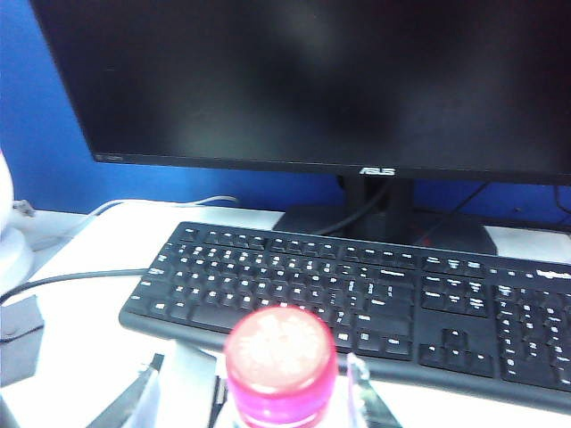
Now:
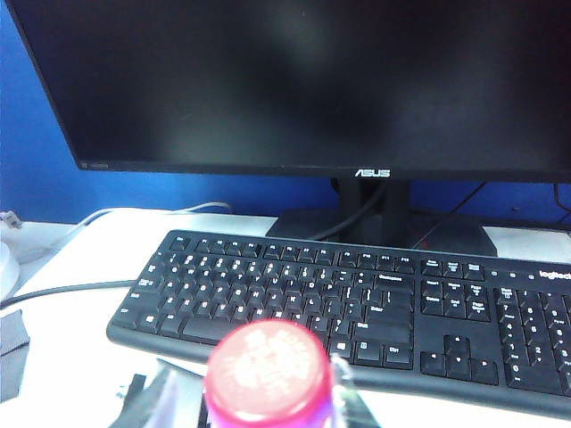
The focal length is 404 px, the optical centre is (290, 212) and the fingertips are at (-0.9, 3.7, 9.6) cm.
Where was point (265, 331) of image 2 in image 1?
[277, 316]
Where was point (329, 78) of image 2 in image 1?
[336, 78]
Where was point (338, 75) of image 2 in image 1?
[345, 75]
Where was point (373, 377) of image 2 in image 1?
[373, 367]
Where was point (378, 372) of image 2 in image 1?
[378, 362]
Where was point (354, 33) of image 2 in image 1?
[362, 34]
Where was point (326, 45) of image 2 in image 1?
[334, 46]
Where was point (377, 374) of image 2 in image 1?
[377, 364]
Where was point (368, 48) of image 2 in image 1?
[376, 50]
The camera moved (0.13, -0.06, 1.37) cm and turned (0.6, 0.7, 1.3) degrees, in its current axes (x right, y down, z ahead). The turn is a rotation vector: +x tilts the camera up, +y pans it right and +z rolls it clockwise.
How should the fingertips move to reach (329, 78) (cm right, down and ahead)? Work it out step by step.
In image 1: (336, 78)
Lens distortion: small
With the camera's turn undone = (336, 78) rotated by (-0.6, -0.7, -1.3) degrees = (328, 82)
Parallax in y = 82 − 78 = 4 px, too small to triangulate
Estimated depth ≈ 32.0 cm
Right of the camera = (x − centre x) × depth ÷ focal length = (329 − 290) × 32.0 ÷ 404 = 3.1 cm
Down from the camera = (y − centre y) × depth ÷ focal length = (78 − 212) × 32.0 ÷ 404 = -10.6 cm
From the fingertips = (right, down, depth) − fingertips = (3.1, -10.6, 32.0) − (-0.9, 3.7, 9.6) = (4.0, -14.3, 22.4) cm
Between the fingers? no
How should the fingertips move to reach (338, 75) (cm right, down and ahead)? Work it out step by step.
In image 1: (345, 75)
Lens distortion: small
With the camera's turn undone = (345, 75) rotated by (-0.6, -0.7, -1.3) degrees = (337, 79)
Parallax in y = 79 − 75 = 4 px, too small to triangulate
Estimated depth ≈ 31.8 cm
Right of the camera = (x − centre x) × depth ÷ focal length = (338 − 290) × 31.8 ÷ 404 = 3.8 cm
Down from the camera = (y − centre y) × depth ÷ focal length = (75 − 212) × 31.8 ÷ 404 = -10.8 cm
From the fingertips = (right, down, depth) − fingertips = (3.8, -10.8, 31.8) − (-0.9, 3.7, 9.6) = (4.7, -14.5, 22.2) cm
Between the fingers? no
